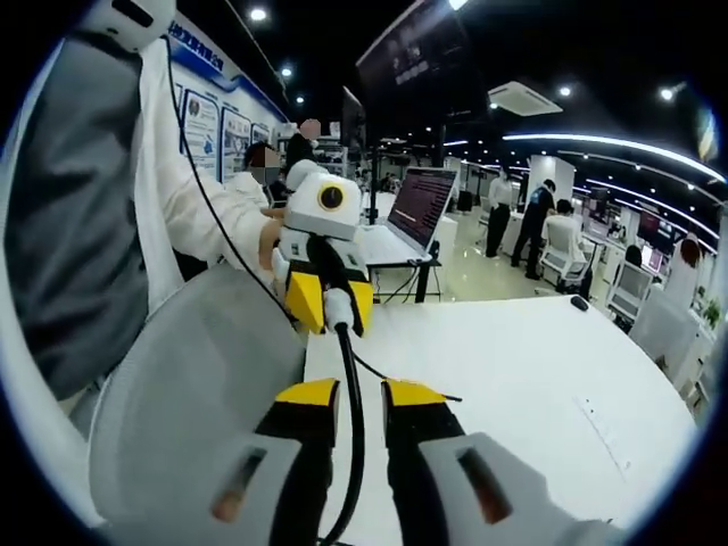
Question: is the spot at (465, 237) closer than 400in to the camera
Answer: yep

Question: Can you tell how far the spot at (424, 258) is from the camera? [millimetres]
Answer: 606mm

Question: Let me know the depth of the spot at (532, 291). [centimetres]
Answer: 252.7cm

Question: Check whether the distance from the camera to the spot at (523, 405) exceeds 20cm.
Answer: yep

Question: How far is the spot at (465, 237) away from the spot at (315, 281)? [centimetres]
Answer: 501.2cm

